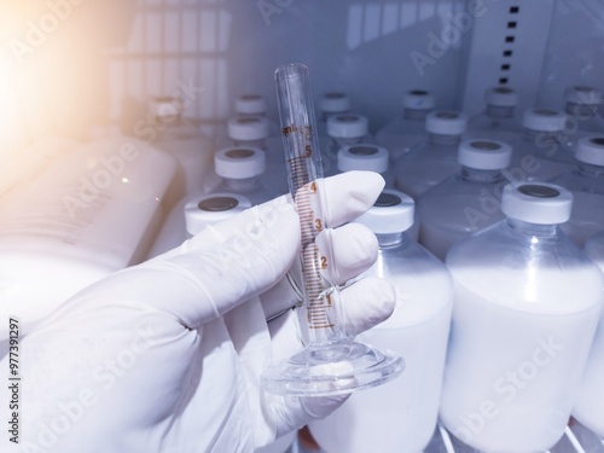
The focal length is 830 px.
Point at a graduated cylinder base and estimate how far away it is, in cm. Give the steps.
Location: (331, 370)
Edge pixels: (261, 378), (402, 361)
Apparent span = sqrt((402 - 261)**2 + (378 - 361)**2) = 142 px
Real span ~ 5.0 cm
Depth = focal length * real span / apparent span = 830 * 5.0 / 142 = 29.2 cm
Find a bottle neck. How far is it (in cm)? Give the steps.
Location: (533, 228)
Edge pixels: (507, 224), (557, 233)
Apparent span = sqrt((557 - 507)**2 + (233 - 224)**2) = 51 px
Real span ~ 2.3 cm
Depth = focal length * real span / apparent span = 830 * 2.3 / 51 = 37.4 cm
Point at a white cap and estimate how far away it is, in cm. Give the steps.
Location: (536, 203)
Edge pixels: (501, 199), (571, 205)
Apparent span = sqrt((571 - 501)**2 + (205 - 199)**2) = 70 px
Real span ~ 2.9 cm
Depth = focal length * real span / apparent span = 830 * 2.9 / 70 = 34.4 cm
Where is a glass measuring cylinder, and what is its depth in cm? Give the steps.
Location: (319, 294)
Edge pixels: (290, 64), (334, 393)
Apparent span = sqrt((334 - 290)**2 + (393 - 64)**2) = 332 px
Real span ~ 12.7 cm
Depth = focal length * real span / apparent span = 830 * 12.7 / 332 = 31.8 cm
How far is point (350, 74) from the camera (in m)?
0.505
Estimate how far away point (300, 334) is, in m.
0.333
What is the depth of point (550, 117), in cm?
43.9
